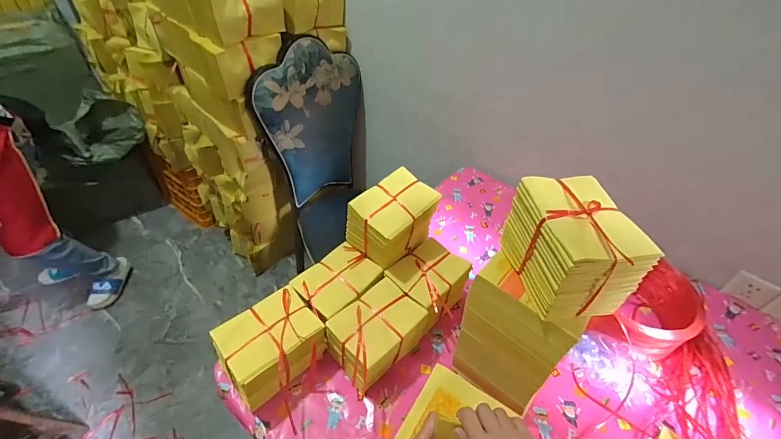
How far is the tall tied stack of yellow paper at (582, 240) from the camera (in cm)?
52.1
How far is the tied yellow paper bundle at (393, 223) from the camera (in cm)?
78.0
